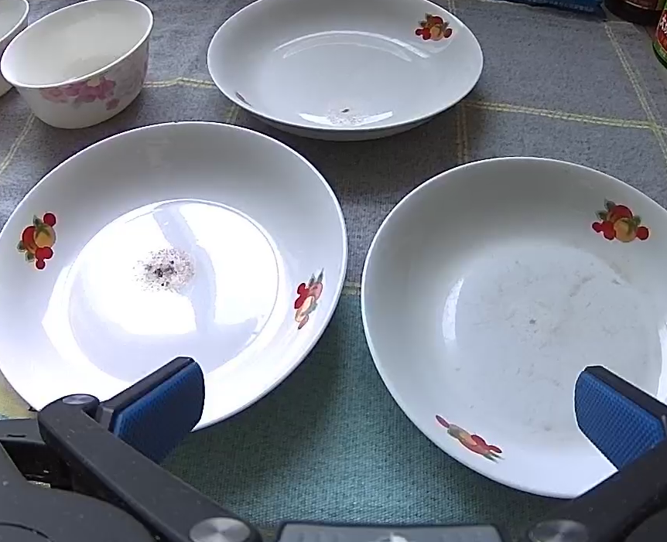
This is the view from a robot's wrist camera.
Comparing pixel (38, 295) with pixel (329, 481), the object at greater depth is pixel (38, 295).
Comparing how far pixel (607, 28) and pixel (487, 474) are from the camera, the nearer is pixel (487, 474).
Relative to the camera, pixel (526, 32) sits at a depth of 43.5 cm.
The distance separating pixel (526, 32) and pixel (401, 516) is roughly 39.3 cm.
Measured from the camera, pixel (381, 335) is 23.9 cm away.
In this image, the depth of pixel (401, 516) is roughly 22.0 cm.
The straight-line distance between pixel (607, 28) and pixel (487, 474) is 42.6 cm.
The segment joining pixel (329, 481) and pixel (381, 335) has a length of 6.6 cm.
